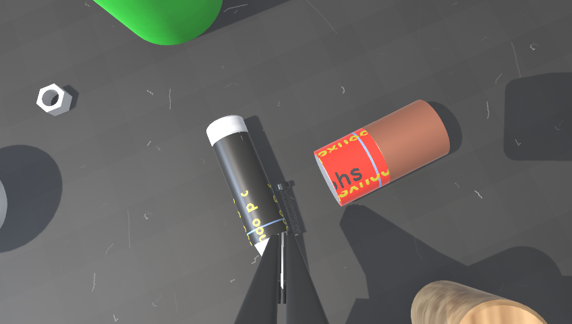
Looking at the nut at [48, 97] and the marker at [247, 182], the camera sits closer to the marker.
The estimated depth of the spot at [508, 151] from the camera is 0.180 m.
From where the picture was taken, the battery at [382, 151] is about 0.159 m away.
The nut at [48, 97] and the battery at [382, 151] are 0.164 m apart.
